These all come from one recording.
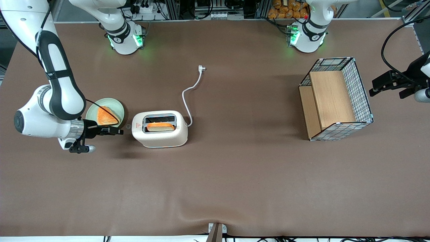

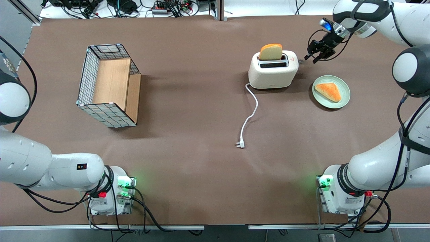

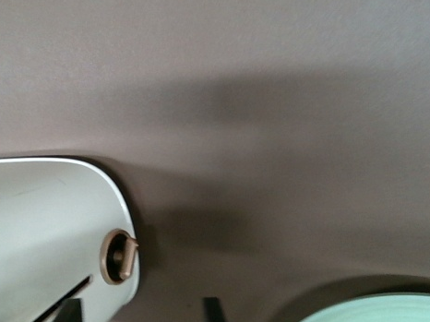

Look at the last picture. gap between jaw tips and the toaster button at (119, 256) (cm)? 10.7 centimetres
